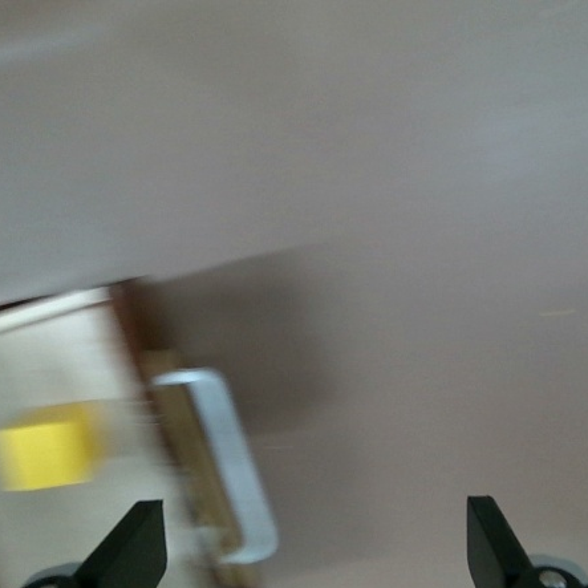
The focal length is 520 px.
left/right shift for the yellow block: 8.5 inches to the left
